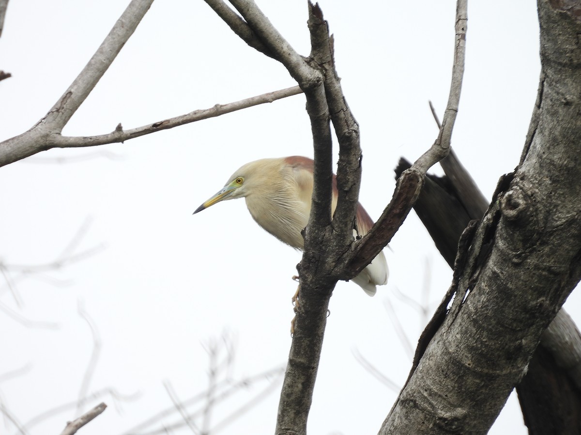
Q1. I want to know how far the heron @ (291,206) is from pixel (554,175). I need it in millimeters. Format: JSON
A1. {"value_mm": 545}

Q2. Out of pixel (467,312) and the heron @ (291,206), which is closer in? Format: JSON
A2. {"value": "pixel (467,312)"}

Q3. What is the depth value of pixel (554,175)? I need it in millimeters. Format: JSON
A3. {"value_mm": 524}

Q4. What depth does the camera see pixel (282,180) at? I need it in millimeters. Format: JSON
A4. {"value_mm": 1065}

